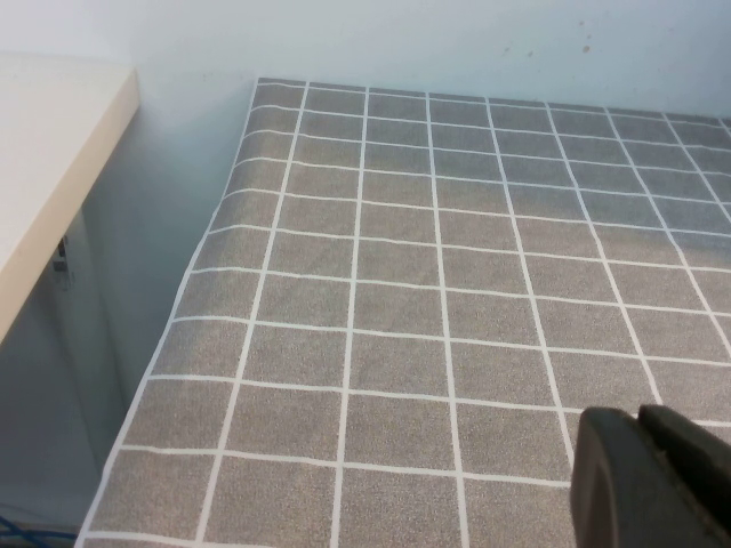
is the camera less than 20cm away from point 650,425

Yes.

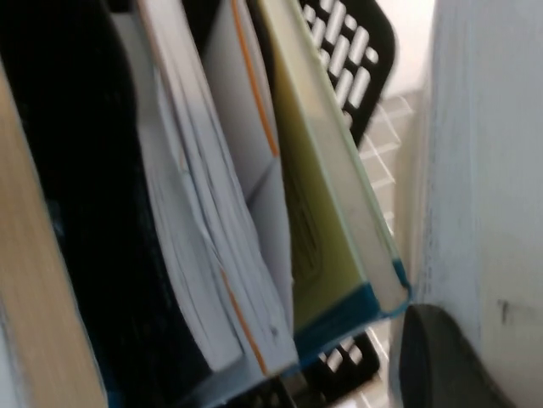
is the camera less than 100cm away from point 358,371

Yes.

